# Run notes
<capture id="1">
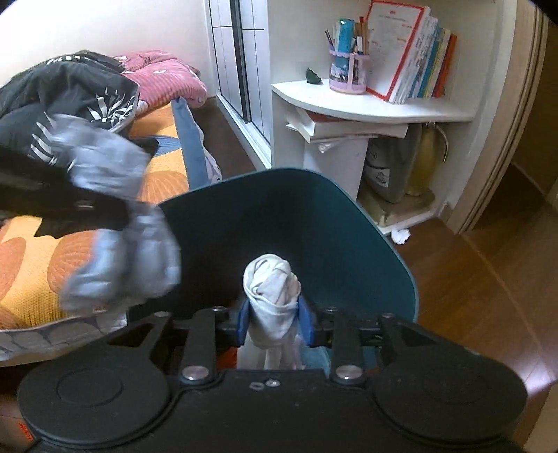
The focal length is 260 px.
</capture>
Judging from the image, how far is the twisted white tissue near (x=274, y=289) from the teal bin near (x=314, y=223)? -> Approx. 8.1 inches.
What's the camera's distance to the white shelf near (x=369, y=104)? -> Approx. 19.6 inches.
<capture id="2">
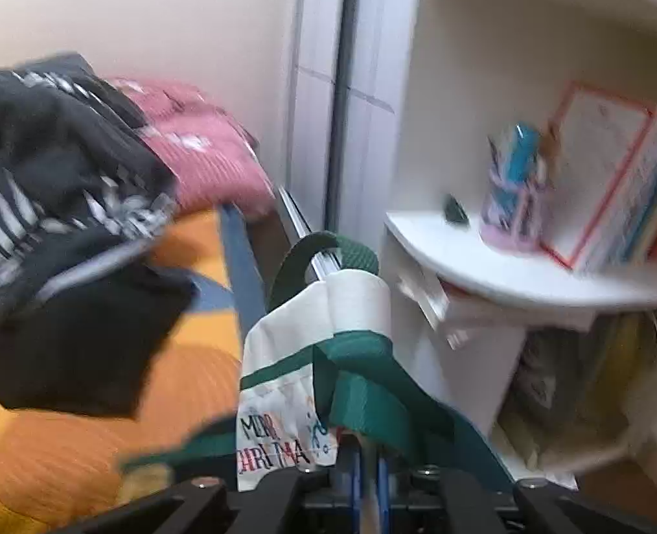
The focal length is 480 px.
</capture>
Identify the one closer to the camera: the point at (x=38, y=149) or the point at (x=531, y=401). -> The point at (x=38, y=149).
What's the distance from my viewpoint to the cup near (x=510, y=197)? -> Approx. 25.5 inches.
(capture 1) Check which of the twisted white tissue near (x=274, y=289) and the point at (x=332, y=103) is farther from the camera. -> The point at (x=332, y=103).
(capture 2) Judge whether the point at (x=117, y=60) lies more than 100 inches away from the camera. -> No.
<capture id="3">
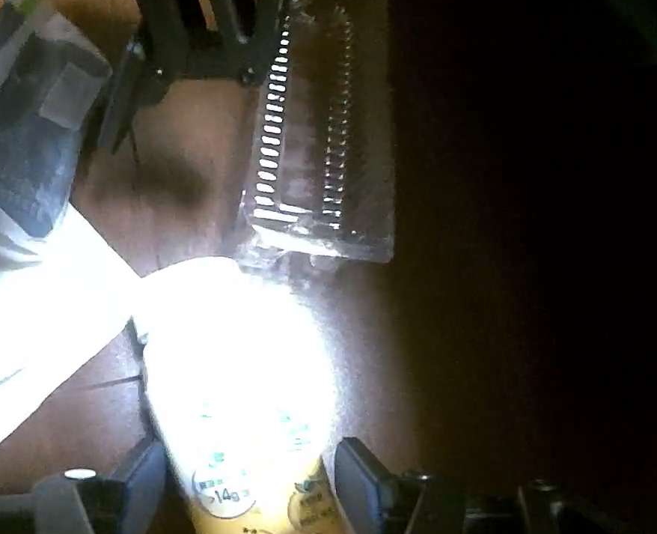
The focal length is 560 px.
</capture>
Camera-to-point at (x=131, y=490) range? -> Approx. 3.8 inches.
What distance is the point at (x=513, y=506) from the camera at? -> Approx. 3.5 inches.
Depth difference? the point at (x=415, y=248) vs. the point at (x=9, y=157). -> Approx. 3.1 inches.
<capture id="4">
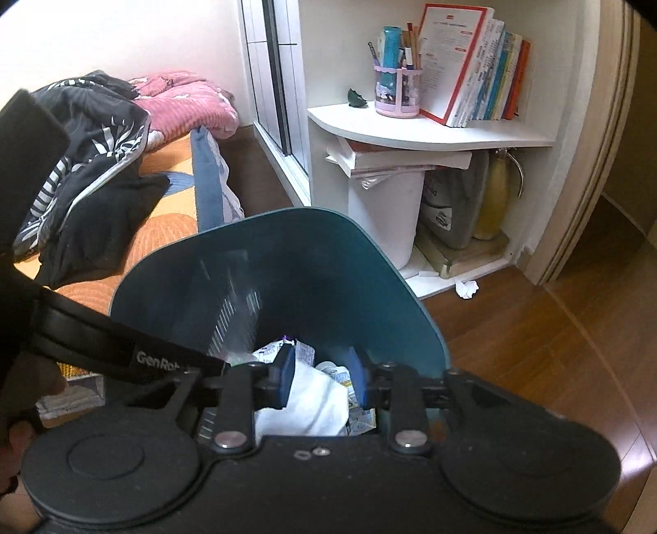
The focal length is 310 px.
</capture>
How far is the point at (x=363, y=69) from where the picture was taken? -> Approx. 21.9 inches.
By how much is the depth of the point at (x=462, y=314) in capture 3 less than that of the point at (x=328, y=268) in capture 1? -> 2.6 inches.
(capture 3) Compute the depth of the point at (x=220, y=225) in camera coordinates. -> Approx. 9.5 inches.
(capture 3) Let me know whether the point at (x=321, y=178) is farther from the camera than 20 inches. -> No.
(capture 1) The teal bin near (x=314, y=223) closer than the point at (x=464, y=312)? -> Yes.
